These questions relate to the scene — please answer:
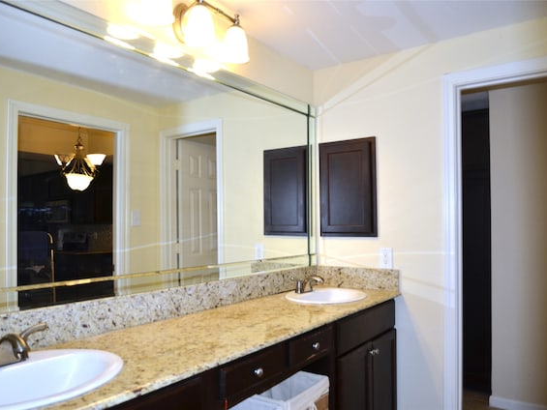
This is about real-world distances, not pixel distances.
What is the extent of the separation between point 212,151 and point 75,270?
95 centimetres

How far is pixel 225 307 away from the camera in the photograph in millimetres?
2017

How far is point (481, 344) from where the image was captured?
3343 millimetres

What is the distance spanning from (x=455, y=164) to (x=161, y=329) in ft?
5.64

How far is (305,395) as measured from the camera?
1666 mm

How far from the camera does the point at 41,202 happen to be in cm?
138

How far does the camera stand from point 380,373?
7.45ft

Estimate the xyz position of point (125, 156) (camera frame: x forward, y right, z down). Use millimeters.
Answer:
(1687, -590, -195)

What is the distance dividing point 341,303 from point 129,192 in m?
1.14

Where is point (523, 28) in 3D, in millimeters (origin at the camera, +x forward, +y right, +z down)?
(2169, 1256, -889)

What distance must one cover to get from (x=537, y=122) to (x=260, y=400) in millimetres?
2597

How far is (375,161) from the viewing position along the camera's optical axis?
2.55 meters

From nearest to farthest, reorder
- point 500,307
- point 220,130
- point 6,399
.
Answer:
point 6,399, point 220,130, point 500,307

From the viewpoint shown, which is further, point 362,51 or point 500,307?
point 500,307

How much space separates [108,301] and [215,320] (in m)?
0.43

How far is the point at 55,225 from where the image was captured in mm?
1419

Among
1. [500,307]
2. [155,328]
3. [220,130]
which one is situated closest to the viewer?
[155,328]

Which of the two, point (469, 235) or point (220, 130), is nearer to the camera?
point (220, 130)

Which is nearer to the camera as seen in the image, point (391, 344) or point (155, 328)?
point (155, 328)

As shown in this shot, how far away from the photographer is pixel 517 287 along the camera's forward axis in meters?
2.93

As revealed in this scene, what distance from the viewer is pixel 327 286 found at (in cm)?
266

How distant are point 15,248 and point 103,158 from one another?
1.50 feet

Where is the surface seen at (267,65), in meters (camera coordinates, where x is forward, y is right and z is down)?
(2.38, -0.03, -0.78)
